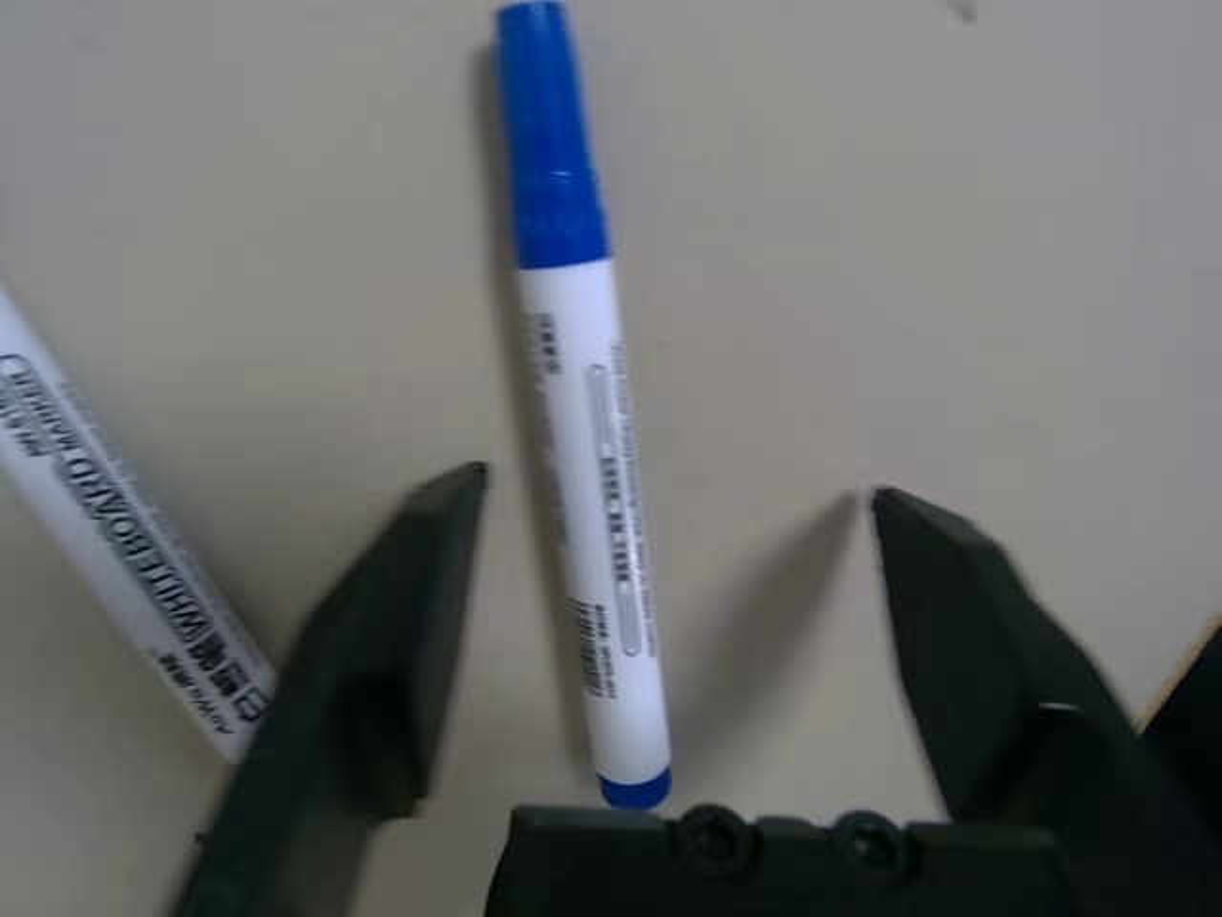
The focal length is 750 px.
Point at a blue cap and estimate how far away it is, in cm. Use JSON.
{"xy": [552, 153], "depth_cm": 10.8}
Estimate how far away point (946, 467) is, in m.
0.14
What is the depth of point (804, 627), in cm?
14.6
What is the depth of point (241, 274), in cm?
11.7
